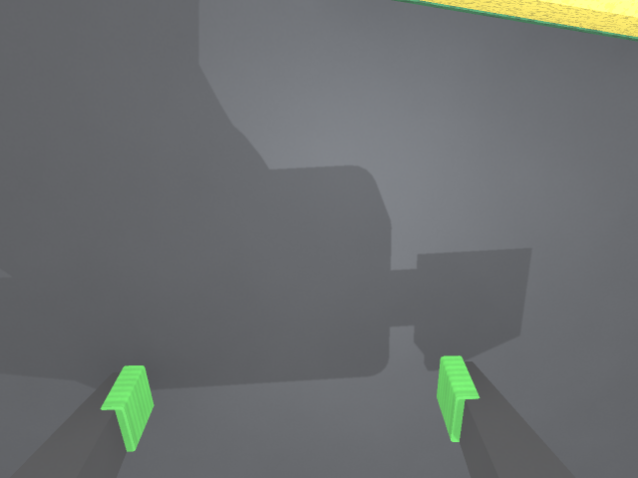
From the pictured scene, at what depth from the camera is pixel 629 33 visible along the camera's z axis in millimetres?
112

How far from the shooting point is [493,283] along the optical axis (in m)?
0.147

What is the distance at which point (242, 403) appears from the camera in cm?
15.9

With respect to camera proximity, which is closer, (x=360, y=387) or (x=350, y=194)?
(x=350, y=194)

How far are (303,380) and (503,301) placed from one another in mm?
71

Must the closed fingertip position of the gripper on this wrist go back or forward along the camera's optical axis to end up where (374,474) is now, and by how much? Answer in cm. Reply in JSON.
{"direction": "forward", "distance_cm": 2.8}

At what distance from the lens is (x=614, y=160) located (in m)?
0.135

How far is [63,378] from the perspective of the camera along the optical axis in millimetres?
153

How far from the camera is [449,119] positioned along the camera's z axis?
129 mm

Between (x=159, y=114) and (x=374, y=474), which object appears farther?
(x=374, y=474)

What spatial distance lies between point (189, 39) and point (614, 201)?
0.130 metres

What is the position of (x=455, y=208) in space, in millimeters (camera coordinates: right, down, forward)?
(40, -9, 138)

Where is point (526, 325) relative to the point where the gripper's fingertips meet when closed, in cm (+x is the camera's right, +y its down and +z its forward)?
(7.6, -1.6, 0.8)

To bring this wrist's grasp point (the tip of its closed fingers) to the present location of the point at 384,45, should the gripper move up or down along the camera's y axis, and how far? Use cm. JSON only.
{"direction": "up", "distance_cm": 9.5}

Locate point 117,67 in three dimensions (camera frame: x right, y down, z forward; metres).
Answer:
(-0.052, -0.044, 0.120)

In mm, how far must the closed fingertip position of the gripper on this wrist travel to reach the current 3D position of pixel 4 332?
92

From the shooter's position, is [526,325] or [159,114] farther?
[526,325]

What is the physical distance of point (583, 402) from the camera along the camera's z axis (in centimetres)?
16.6

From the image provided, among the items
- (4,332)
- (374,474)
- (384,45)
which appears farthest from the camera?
(374,474)

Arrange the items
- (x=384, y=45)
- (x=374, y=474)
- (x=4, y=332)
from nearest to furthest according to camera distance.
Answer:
(x=384, y=45) → (x=4, y=332) → (x=374, y=474)

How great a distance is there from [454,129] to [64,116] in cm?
10.6

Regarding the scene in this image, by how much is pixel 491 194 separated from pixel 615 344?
0.238 ft

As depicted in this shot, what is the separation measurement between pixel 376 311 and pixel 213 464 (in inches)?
3.29

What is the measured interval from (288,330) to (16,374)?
90 millimetres

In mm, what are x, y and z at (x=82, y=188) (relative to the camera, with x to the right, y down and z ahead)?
(-67, -14, 131)

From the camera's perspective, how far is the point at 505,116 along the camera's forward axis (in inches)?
5.08

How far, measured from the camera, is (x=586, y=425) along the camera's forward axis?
170mm
